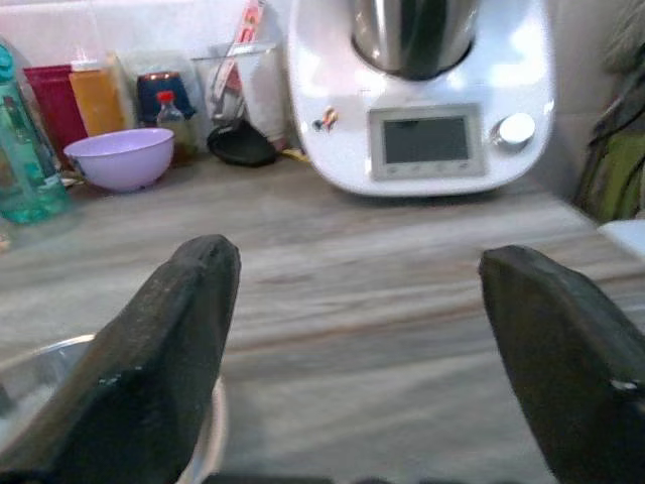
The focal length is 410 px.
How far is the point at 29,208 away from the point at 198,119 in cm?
28.3

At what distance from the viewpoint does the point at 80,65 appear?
574 mm

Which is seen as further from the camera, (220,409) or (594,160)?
(594,160)

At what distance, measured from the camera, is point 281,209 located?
46.1 centimetres

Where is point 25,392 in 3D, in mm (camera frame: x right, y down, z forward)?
(-153, 81, 213)

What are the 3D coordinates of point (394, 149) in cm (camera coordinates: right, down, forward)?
(8.0, -9.2, 43.0)

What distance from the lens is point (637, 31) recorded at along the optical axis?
0.531 metres

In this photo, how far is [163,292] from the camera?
70mm

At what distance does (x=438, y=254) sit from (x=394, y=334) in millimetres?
109

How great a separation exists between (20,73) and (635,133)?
0.957 meters

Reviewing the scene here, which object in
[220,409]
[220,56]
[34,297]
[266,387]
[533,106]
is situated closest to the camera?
[220,409]

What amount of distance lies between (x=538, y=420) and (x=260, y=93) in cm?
61.1

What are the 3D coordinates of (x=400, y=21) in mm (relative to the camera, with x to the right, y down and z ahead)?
(84, -222, 417)

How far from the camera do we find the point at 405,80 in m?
0.451

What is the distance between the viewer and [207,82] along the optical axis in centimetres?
63.5

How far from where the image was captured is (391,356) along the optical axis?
24.5 cm

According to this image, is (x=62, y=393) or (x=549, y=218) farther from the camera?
(x=549, y=218)

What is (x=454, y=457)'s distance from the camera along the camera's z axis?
18.5 centimetres

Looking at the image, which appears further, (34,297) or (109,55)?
(109,55)

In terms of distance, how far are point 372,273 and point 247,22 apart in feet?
1.568

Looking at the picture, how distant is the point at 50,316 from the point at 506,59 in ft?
1.644

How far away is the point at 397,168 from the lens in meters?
0.425

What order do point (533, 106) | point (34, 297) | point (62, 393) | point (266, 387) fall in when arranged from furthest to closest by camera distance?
point (533, 106), point (34, 297), point (266, 387), point (62, 393)
